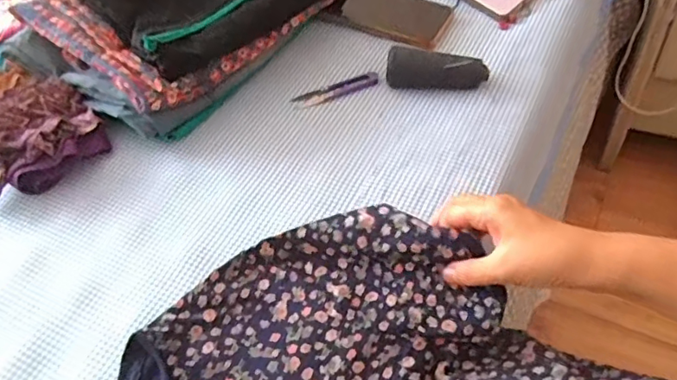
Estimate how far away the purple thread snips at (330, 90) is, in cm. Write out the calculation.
Edges: (293, 104), (378, 77)
True size: about 10.1 cm
Apparent size = sqrt((378 - 293)^2 + (104 - 77)^2) = 89 px
Focal length: about 550 px
Distance from the camera = focal length * true size / apparent size = 550 * 10.1 / 89 = 62.4 cm
